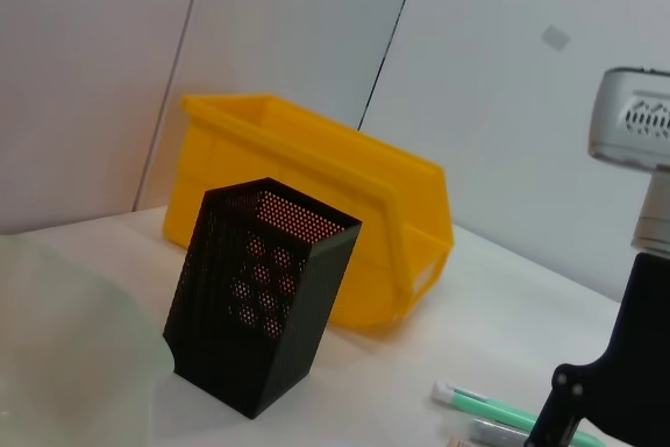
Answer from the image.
Input: I want to know how far the pen holder at column 256, row 295 is from the camera. Roughly is fine.
Output: 15 inches.
Input: How wide is the pen holder at column 256, row 295, so I know how far to open the claw? Roughly is fine.
Output: 4 inches.
